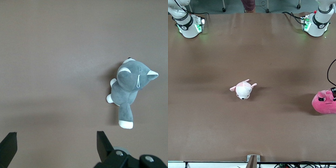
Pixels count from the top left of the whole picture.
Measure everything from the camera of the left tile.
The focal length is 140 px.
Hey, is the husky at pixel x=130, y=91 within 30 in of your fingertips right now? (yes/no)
Yes

